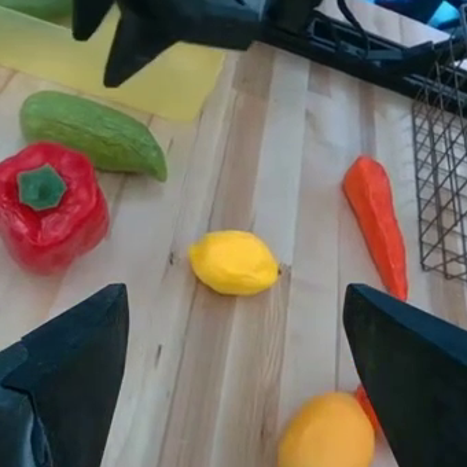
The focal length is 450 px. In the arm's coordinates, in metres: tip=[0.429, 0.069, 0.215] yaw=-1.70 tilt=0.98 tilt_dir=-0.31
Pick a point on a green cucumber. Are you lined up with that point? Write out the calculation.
Green cucumber: pixel (65, 120)
Where the gripper would land, going straight down: (124, 445)
Gap right in the image ≈ -0.074 m
Gap up in the image ≈ 0.222 m
Image right, in the arm's axes = (cos(yaw), sin(yaw)) = (cos(-1.70), sin(-1.70)) = (-0.129, -0.992)
Image up, in the arm's axes = (-sin(yaw), cos(yaw)) = (0.992, -0.129)
Move = gap right × image right + gap up × image up = -0.074 × (-0.129, -0.992) + 0.222 × (0.992, -0.129) = (0.230, 0.045) m
Target = tip + move = (0.429, 0.069) + (0.230, 0.045) = (0.659, 0.114) m
Length of the move = √(0.230² + 0.045²) = 0.234 m
Lined up (within 0.02 m)? 0.234 ≥ 0.02, so no
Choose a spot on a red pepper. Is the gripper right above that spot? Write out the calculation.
Red pepper: pixel (44, 203)
Where the gripper would land, going straight down: (124, 445)
Gap right in the image ≈ -0.071 m
Gap up in the image ≈ 0.120 m
Image right, in the arm's axes = (cos(yaw), sin(yaw)) = (cos(-1.70), sin(-1.70)) = (-0.129, -0.992)
Image up, in the arm's axes = (-sin(yaw), cos(yaw)) = (0.992, -0.129)
Move = gap right × image right + gap up × image up = -0.071 × (-0.129, -0.992) + 0.120 × (0.992, -0.129) = (0.128, 0.055) m
Target = tip + move = (0.429, 0.069) + (0.128, 0.055) = (0.557, 0.124) m
Length of the move = √(0.128² + 0.055²) = 0.139 m
Lined up (within 0.02 m)? 0.139 ≥ 0.02, so no
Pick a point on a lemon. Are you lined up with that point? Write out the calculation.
Lemon: pixel (234, 261)
Where the gripper would land, going straight down: (124, 445)
Gap right in the image ≈ 0.062 m
Gap up in the image ≈ 0.118 m
Image right, in the arm's axes = (cos(yaw), sin(yaw)) = (cos(-1.70), sin(-1.70)) = (-0.129, -0.992)
Image up, in the arm's axes = (-sin(yaw), cos(yaw)) = (0.992, -0.129)
Move = gap right × image right + gap up × image up = 0.062 × (-0.129, -0.992) + 0.118 × (0.992, -0.129) = (0.109, -0.077) m
Target = tip + move = (0.429, 0.069) + (0.109, -0.077) = (0.538, -0.008) m
Length of the move = √(0.109² + (-0.077)²) = 0.133 m
Lined up (within 0.02 m)? 0.133 ≥ 0.02, so no
